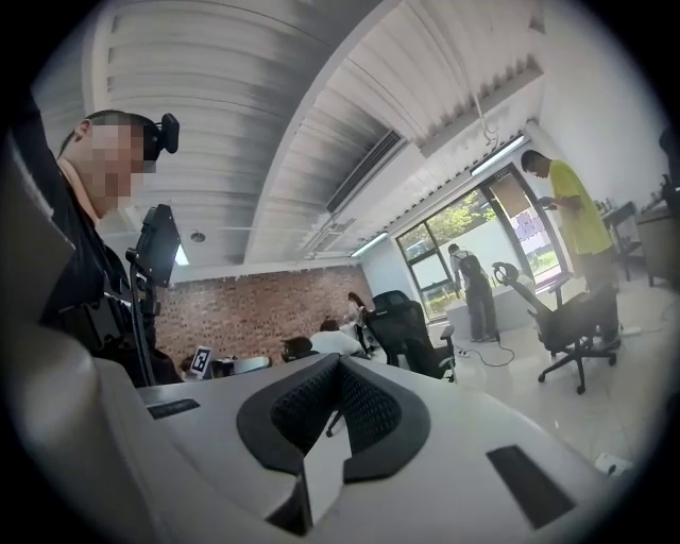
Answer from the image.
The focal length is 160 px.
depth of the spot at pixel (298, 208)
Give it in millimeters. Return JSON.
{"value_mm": 3427}
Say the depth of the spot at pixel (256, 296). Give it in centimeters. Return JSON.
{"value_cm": 431.1}
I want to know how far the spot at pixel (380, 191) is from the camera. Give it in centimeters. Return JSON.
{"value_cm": 305.8}
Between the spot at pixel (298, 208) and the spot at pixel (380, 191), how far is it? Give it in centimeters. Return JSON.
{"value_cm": 183.9}
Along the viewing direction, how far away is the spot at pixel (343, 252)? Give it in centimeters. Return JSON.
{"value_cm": 669.0}
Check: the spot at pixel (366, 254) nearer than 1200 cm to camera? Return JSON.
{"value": true}
